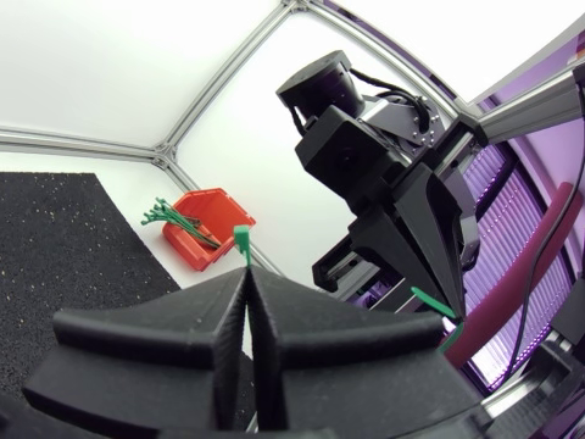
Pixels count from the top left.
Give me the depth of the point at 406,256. 14.3 centimetres
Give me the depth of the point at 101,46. 39.4 centimetres
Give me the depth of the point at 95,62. 41.3 centimetres
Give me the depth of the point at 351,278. 79.6 centimetres
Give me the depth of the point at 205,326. 4.5 centimetres
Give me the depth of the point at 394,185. 17.0 centimetres
